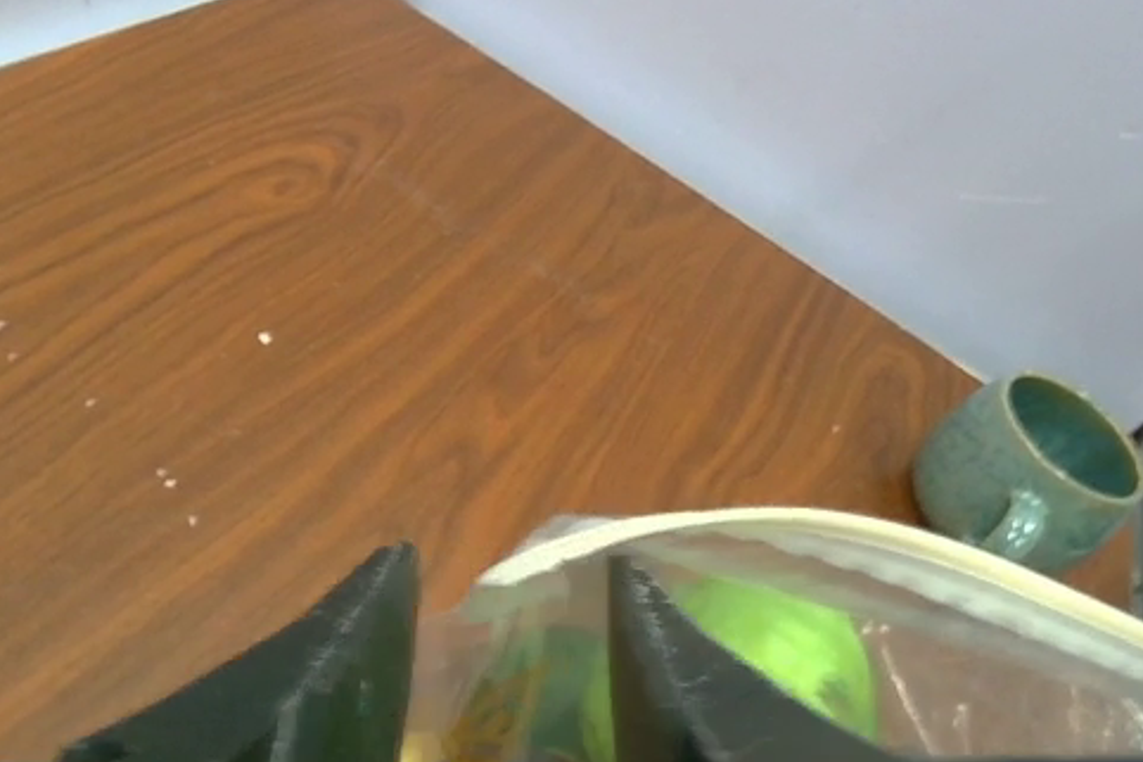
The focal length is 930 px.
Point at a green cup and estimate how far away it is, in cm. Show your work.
Location: (1027, 473)
Edge pixels: (958, 408), (1097, 547)
Span in pixels = sqrt((1097 - 958)**2 + (547 - 408)**2) = 197 px
Real span ~ 10.0 cm
Depth = focal length * real span / span in pixels = 930 * 10.0 / 197 = 47.2 cm
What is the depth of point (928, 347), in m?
0.659
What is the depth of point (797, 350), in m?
0.598
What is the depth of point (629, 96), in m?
0.737
